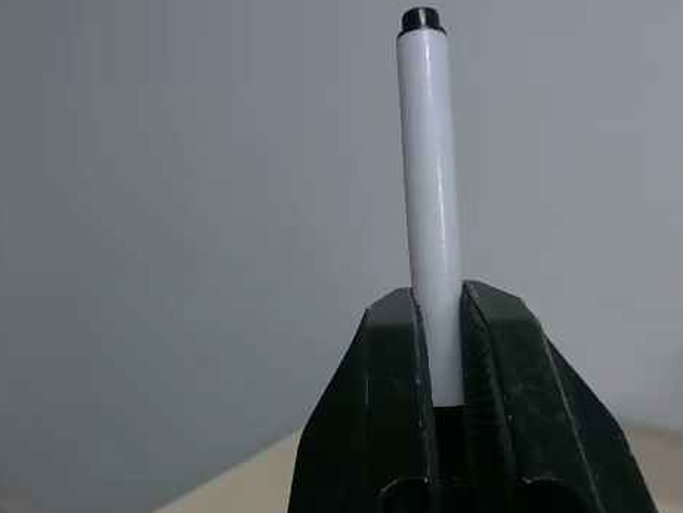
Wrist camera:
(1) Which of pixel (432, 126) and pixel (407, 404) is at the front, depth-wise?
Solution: Pixel (407, 404).
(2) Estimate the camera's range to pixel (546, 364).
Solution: Approx. 6.8 centimetres.
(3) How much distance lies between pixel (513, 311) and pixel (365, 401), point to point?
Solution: Approx. 2.4 centimetres.
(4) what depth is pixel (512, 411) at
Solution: Approx. 6.1 centimetres.
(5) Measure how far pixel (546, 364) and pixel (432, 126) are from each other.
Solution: Approx. 4.3 centimetres.
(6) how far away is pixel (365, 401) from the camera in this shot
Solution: Approx. 6.6 centimetres.
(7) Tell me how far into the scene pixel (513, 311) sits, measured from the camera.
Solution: Approx. 7.6 centimetres.
